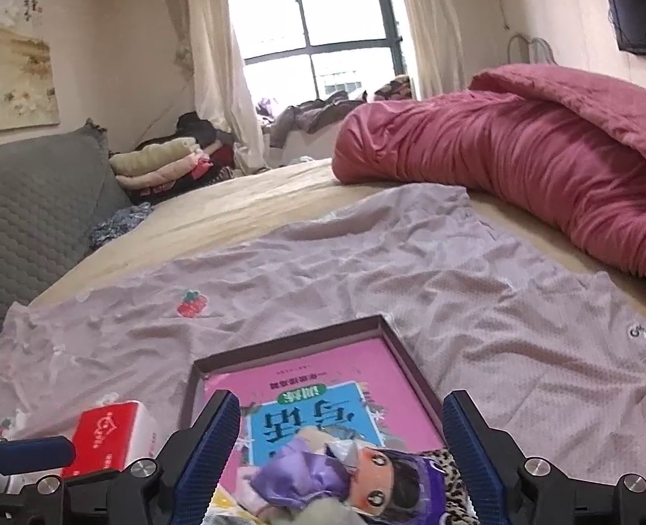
Pixel (63, 377) and pixel (258, 234): which one is nearer to the camera?
=> pixel (63, 377)
Tell me the distance from the viewpoint to pixel (354, 10). Report lengths in mm.
=> approximately 3115 millimeters
Please give distance of pixel (513, 388) from pixel (63, 377). Report lengths in mm.
=> approximately 643 millimeters
What's the distance from my viewpoint to pixel (290, 126)? Report lengths in mm.
=> approximately 2867 millimeters
For this photo, is pixel (513, 388) or pixel (476, 226) closer to the camera?
=> pixel (513, 388)
i need the depth for pixel (478, 153)
Report lengths in mm.
=> approximately 764 millimeters
